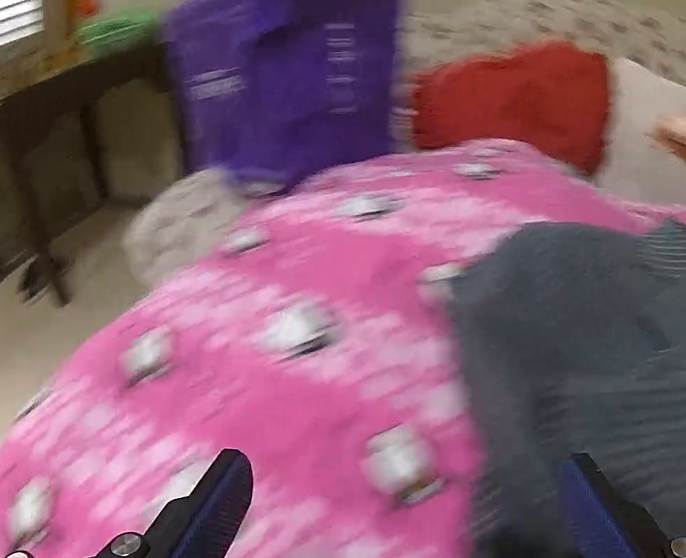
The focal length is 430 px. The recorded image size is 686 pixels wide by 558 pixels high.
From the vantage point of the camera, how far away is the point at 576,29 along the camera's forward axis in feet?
2.396

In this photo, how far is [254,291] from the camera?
1.081 feet

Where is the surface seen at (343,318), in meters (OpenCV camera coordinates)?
(0.000, 0.027, 0.296)

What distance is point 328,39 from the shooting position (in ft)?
1.746

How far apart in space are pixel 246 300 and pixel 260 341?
47 millimetres

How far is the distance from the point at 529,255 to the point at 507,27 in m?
0.802

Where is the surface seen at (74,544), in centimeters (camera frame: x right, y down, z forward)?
(-15.6, 13.4, 17.3)

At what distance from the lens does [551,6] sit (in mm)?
751

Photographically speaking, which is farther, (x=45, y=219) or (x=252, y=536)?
(x=45, y=219)

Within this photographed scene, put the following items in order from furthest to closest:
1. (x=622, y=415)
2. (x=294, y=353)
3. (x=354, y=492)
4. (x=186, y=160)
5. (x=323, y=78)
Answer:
(x=186, y=160) > (x=323, y=78) > (x=294, y=353) > (x=354, y=492) > (x=622, y=415)

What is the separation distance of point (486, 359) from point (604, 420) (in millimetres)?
74

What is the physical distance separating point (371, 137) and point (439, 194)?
0.979 feet

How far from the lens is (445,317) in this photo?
294 millimetres

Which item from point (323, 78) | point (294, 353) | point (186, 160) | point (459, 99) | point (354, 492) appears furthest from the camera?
point (186, 160)

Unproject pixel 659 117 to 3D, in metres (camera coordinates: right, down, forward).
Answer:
(0.548, -0.322, 0.594)

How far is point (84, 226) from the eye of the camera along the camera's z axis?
6.627 feet

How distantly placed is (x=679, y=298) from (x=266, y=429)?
0.297 m

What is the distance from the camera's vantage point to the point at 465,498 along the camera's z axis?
197 mm

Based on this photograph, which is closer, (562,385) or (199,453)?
(562,385)

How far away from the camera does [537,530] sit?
0.137 metres

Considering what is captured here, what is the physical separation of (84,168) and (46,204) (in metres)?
0.303

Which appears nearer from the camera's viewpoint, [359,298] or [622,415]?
[622,415]

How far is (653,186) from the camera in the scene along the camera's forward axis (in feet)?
2.014
